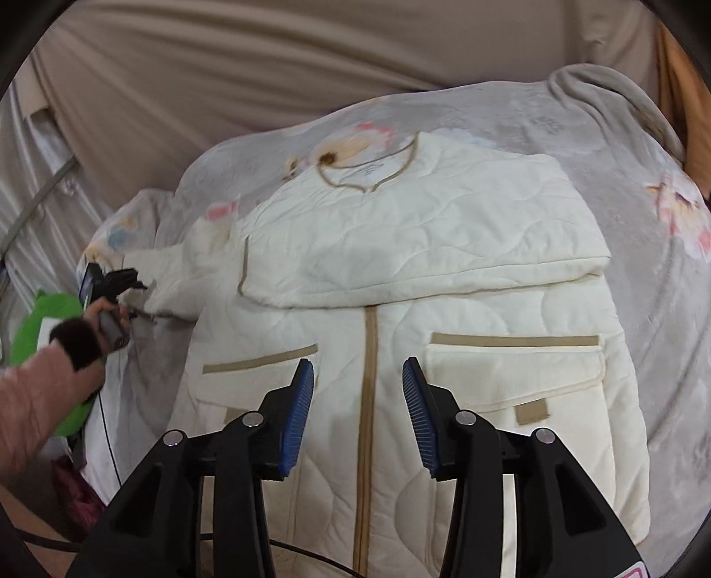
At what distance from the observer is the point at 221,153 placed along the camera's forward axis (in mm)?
533

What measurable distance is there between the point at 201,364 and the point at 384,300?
262 mm

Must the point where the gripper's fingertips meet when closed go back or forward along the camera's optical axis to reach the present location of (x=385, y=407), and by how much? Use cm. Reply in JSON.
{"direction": "forward", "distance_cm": 10.9}

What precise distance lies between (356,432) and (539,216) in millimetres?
287

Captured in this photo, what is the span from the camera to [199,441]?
0.07 m

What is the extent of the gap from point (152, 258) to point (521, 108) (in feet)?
2.82

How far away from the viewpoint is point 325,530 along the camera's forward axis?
18.7 centimetres

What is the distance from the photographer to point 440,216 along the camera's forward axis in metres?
0.28

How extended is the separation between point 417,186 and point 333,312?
19.0 cm

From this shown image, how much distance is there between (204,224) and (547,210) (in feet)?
1.92

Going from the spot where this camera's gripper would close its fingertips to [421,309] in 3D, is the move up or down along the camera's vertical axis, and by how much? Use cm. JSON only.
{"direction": "up", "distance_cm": 2.6}

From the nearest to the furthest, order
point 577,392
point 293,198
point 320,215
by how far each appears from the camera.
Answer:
point 577,392 → point 320,215 → point 293,198

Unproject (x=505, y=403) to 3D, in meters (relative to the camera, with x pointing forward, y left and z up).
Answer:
(0.205, -0.130, -0.092)

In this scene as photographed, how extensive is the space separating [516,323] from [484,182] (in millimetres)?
175

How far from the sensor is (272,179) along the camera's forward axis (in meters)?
0.48

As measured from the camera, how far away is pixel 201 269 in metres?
0.44

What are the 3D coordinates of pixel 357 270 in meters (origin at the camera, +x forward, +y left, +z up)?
(0.295, -0.001, 0.031)

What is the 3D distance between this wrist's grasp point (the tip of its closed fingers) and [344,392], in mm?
139

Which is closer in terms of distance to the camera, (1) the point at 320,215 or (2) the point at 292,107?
(1) the point at 320,215

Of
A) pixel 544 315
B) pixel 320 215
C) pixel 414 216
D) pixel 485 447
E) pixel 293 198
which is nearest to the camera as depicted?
pixel 485 447

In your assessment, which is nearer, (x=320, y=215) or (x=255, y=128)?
(x=320, y=215)

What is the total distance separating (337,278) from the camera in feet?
0.99

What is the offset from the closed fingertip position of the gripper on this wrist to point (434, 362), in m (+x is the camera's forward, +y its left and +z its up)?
(0.115, -0.070, -0.022)

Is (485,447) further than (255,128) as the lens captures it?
No

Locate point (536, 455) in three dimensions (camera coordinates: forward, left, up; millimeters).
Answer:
(57, -51, -45)

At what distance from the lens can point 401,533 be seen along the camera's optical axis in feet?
0.56

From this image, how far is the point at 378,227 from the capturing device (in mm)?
309
